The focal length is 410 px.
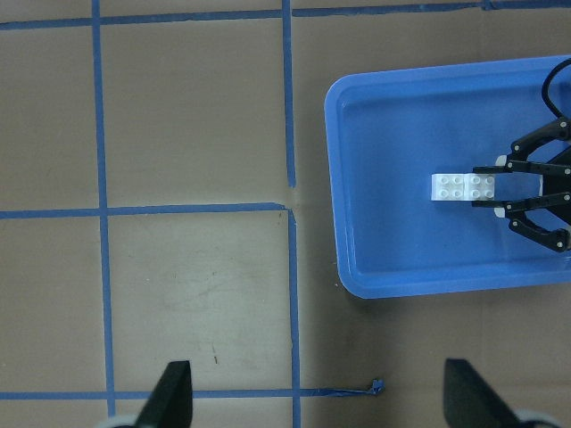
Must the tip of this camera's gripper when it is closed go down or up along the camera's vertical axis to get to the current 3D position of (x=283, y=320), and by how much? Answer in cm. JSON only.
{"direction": "down", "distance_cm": 7.9}

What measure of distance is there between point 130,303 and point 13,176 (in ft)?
0.729

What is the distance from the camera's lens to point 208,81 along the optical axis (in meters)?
0.520

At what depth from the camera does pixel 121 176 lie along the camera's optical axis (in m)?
0.527

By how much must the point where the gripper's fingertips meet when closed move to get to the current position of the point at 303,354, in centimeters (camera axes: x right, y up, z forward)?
(0.7, -12.2, 36.8)

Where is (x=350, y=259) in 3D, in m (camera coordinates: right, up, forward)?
(0.074, -0.057, 0.502)

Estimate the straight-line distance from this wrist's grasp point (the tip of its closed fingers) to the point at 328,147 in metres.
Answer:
0.356

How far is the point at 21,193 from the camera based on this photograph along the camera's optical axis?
530 mm

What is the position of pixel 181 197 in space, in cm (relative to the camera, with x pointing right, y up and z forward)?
(-13.7, 2.0, 52.6)

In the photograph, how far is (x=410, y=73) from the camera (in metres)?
0.479

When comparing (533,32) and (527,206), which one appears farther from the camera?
(533,32)

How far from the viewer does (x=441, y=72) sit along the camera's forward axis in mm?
478

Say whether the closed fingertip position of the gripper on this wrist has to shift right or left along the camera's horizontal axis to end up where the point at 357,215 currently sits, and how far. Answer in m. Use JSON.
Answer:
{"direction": "right", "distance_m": 0.074}

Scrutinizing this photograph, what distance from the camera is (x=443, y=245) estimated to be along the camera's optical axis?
518mm

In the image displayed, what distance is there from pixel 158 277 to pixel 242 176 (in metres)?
0.170

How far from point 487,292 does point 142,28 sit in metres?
0.548

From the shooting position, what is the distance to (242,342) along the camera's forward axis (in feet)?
1.738

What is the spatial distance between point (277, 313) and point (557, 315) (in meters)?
0.352

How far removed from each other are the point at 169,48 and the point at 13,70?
0.204m

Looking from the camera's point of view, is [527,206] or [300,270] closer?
[527,206]

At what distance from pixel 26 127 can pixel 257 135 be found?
298 millimetres

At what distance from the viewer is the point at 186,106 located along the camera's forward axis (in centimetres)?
52.1

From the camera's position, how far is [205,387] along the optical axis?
533 millimetres

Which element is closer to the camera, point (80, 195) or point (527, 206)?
point (527, 206)

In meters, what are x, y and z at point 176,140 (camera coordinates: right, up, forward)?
(-0.144, 0.093, 0.523)
